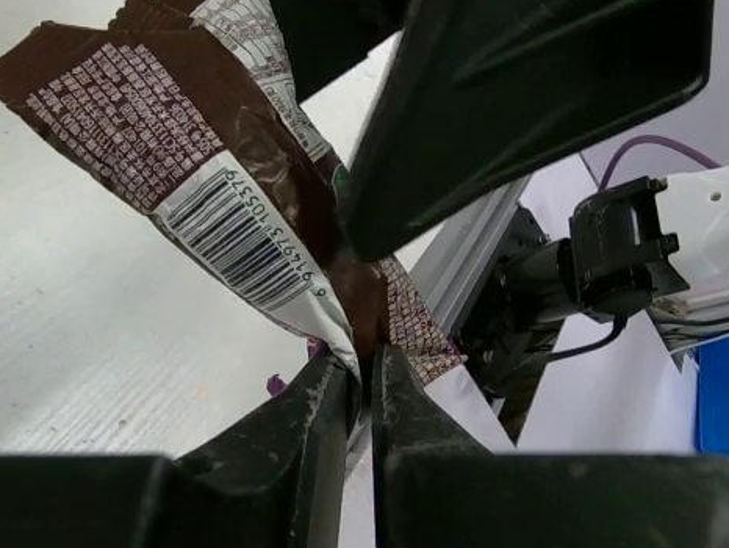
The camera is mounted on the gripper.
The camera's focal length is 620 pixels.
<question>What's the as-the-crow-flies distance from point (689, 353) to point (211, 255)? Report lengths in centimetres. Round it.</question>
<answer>88</answer>
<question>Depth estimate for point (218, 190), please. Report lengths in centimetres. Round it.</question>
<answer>12</answer>
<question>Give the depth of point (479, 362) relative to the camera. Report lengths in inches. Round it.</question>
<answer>18</answer>
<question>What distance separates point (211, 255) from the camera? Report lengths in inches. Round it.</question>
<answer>5</answer>
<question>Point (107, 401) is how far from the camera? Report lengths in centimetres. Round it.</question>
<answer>27</answer>
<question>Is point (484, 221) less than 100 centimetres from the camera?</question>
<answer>Yes</answer>
